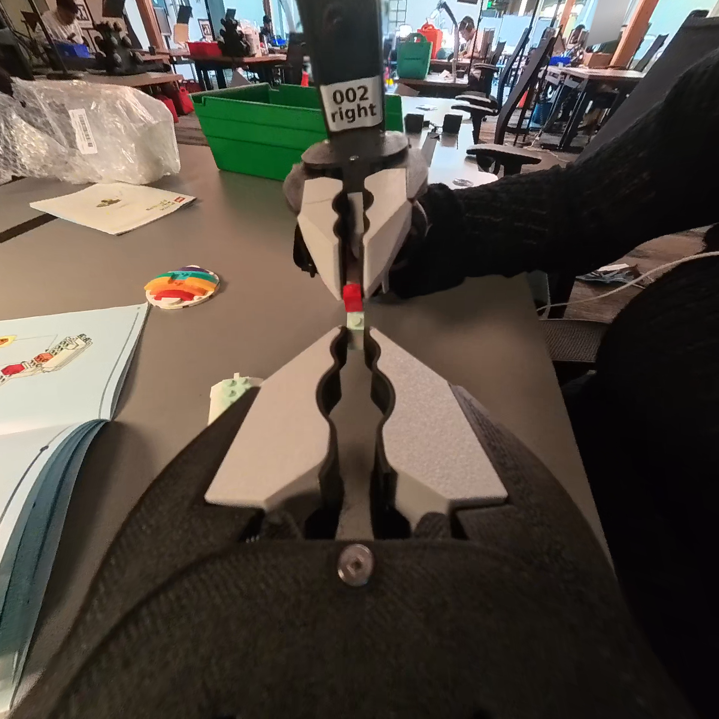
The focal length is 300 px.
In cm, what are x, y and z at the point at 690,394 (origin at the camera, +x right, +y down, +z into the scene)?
(18.3, 2.0, 16.7)

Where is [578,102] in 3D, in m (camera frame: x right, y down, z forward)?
(2.392, -2.805, 3.291)

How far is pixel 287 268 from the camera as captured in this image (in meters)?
0.322

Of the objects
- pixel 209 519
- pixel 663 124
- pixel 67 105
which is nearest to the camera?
pixel 209 519

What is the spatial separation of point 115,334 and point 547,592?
0.304m

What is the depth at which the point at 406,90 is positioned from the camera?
3053 millimetres

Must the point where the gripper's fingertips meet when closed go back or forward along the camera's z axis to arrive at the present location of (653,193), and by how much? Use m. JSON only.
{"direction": "forward", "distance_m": 0.089}

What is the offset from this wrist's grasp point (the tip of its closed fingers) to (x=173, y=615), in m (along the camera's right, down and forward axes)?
(-0.028, 0.053, -0.108)

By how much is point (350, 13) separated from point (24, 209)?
19.65 inches

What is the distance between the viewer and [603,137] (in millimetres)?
819

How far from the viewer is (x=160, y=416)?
194 millimetres

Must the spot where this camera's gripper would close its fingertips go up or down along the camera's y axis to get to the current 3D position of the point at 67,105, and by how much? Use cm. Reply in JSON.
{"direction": "up", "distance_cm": 33.0}

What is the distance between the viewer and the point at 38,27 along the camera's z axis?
3050mm

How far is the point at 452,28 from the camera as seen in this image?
11.838 feet

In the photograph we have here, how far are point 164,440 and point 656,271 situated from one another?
8.895 ft

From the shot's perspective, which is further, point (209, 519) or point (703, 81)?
point (703, 81)

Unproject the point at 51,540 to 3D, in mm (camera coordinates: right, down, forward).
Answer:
(-142, 84, 139)

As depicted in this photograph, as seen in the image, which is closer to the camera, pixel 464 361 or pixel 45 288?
pixel 464 361

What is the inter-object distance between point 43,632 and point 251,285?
0.837 feet

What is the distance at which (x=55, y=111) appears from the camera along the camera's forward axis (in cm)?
42.7

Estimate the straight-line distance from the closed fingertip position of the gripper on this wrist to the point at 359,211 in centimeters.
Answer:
10.2

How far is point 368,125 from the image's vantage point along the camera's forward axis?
0.710 feet

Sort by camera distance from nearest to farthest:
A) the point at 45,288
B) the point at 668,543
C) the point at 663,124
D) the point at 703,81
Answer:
the point at 668,543
the point at 703,81
the point at 663,124
the point at 45,288

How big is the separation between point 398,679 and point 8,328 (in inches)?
14.20

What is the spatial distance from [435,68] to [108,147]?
4.499 metres

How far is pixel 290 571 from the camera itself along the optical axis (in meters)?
0.049

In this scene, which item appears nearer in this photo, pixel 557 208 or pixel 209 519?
pixel 209 519
